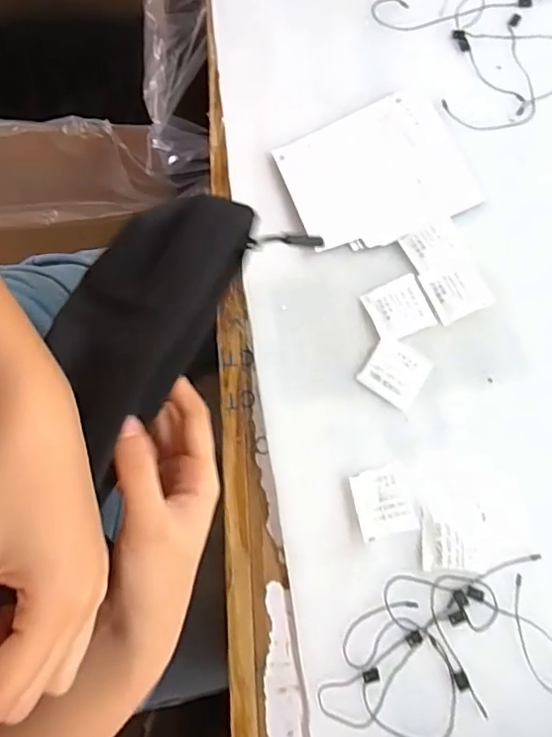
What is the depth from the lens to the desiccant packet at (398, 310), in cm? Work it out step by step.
Edge pixels: (372, 324), (425, 297)
Actual span parallel to the image plane ≈ 4.4 cm
Apparent span = sqrt((425 - 372)^2 + (324 - 297)^2) = 59 px
Focal length ≈ 570 px
Distance = focal length * actual span / apparent span = 570 * 4.4 / 59 = 42.5 cm
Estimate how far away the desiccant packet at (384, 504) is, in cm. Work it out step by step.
Edge pixels: (372, 469), (389, 537)
Actual span parallel to the image plane ≈ 4.7 cm
Apparent span = sqrt((389 - 372)^2 + (537 - 469)^2) = 70 px
Distance = focal length * actual span / apparent span = 570 * 4.7 / 70 = 38.3 cm
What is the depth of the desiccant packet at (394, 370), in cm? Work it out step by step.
Edge pixels: (370, 354), (422, 389)
Actual span parallel to the image plane ≈ 4.4 cm
Apparent span = sqrt((422 - 370)^2 + (389 - 354)^2) = 63 px
Distance = focal length * actual span / apparent span = 570 * 4.4 / 63 = 39.8 cm
